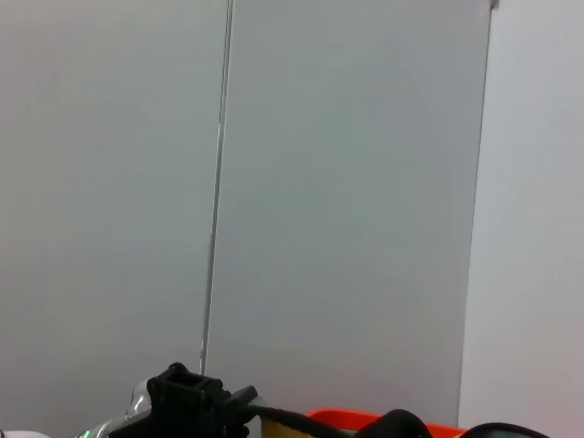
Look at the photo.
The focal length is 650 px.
Along the camera's viewing axis, the spot at (152, 348) is 33 in out.
The estimated depth of the spot at (325, 39) from the camera is 36 in.
The range from the camera to the spot at (257, 216) is 34 in.
Measured from the camera, the farther of the spot at (427, 394) and the spot at (107, 410) is the spot at (427, 394).
The camera is separated from the spot at (533, 367) by 34 in.
Looking through the camera, the spot at (362, 250) is about 36 in away.
The Euclidean distance from the spot at (257, 216) to the spot at (427, 394) measures 14 in.
